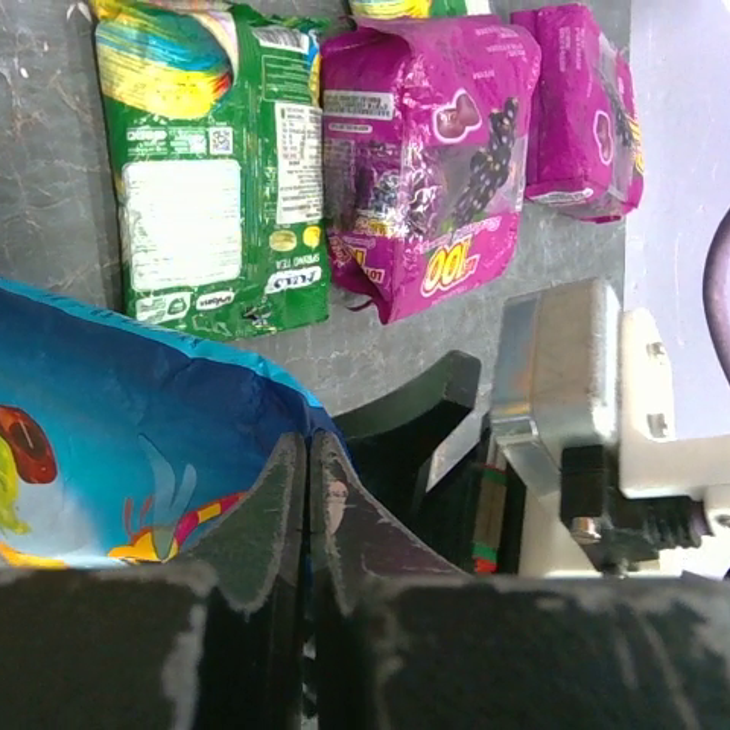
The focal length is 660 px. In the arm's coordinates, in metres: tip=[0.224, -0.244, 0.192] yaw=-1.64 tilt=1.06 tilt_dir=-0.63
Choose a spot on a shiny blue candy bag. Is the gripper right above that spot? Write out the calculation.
Shiny blue candy bag: pixel (107, 422)
Going straight down, the gripper lands at: (244, 437)
Error right in the picture ≈ -0.019 m
Error up in the picture ≈ 0.003 m
Picture right, in the arm's axes = (cos(yaw), sin(yaw)) = (cos(-1.64), sin(-1.64)) = (-0.069, -0.998)
Picture up, in the arm's axes = (-sin(yaw), cos(yaw)) = (0.998, -0.069)
Move = error right × picture right + error up × picture up = -0.019 × (-0.069, -0.998) + 0.003 × (0.998, -0.069) = (0.004, 0.019) m
Target = tip + move = (0.224, -0.244) + (0.004, 0.019) = (0.228, -0.225) m
Length of the move = √(0.004² + 0.019²) = 0.019 m
Lined up (within 0.02 m)? 0.019 < 0.02, so yes
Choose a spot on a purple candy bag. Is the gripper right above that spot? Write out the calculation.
Purple candy bag: pixel (426, 79)
Going straight down, the gripper lands at: (244, 437)
Error right in the picture ≈ 0.169 m
Error up in the picture ≈ 0.152 m
Picture right, in the arm's axes = (cos(yaw), sin(yaw)) = (cos(-1.64), sin(-1.64)) = (-0.069, -0.998)
Picture up, in the arm's axes = (-sin(yaw), cos(yaw)) = (0.998, -0.069)
Move = error right × picture right + error up × picture up = 0.169 × (-0.069, -0.998) + 0.152 × (0.998, -0.069) = (0.140, -0.179) m
Target = tip + move = (0.224, -0.244) + (0.140, -0.179) = (0.364, -0.423) m
Length of the move = √(0.140² + (-0.179)²) = 0.227 m
Lined up (within 0.02 m)? 0.227 ≥ 0.02, so no
